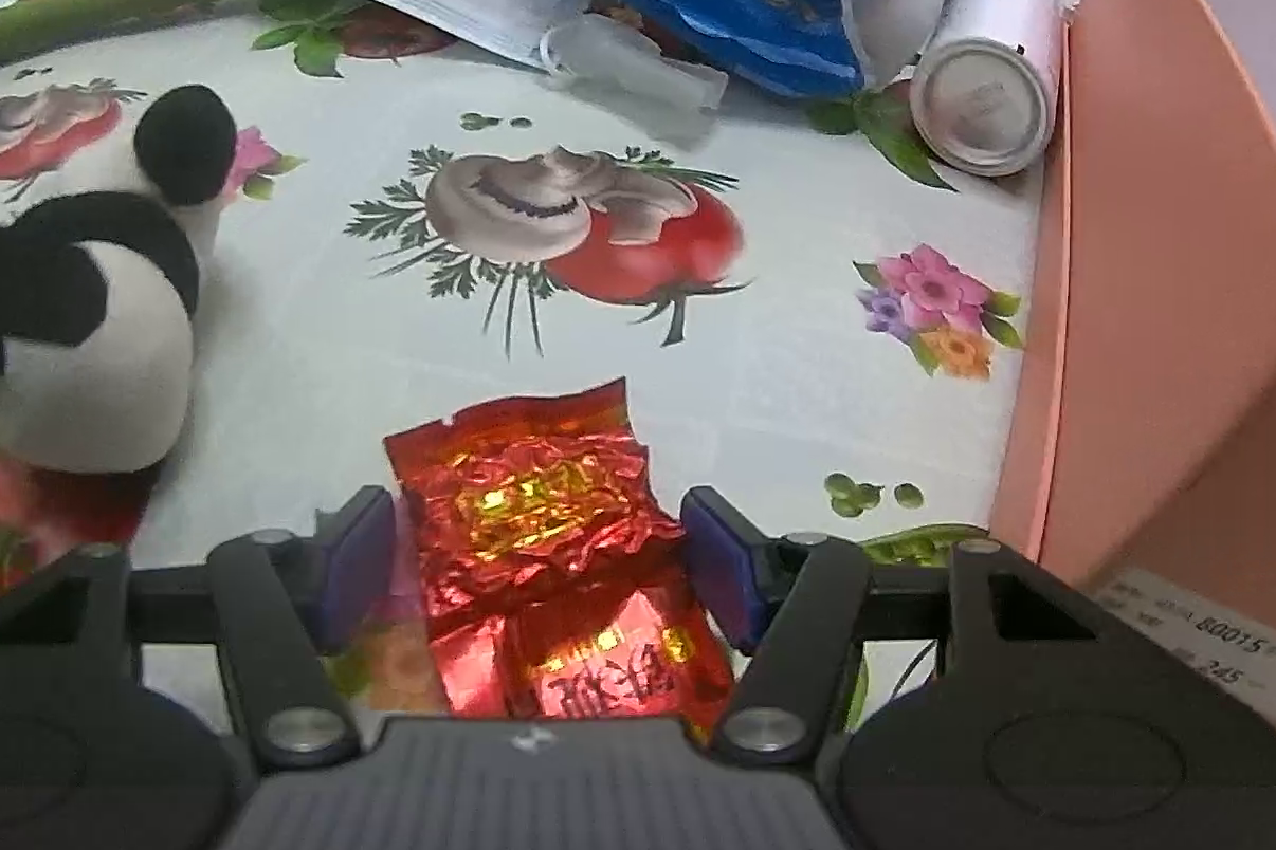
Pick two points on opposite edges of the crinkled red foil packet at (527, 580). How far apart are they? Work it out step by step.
Actual span ≈ 4.8 cm
Edges: (425, 604), (676, 547)
Span in the image = √((676 − 425)² + (604 − 547)²) = 257 px
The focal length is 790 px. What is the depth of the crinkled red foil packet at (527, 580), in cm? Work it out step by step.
Distance from the camera = focal length × actual span / span in the image = 790 × 4.8 / 257 = 14.8 cm
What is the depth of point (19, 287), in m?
0.113
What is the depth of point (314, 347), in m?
0.210
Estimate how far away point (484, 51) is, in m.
0.319
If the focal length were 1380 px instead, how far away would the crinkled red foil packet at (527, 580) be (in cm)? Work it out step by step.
Distance from the camera = focal length × actual span / span in the image = 1380 × 4.8 / 257 = 25.8 cm
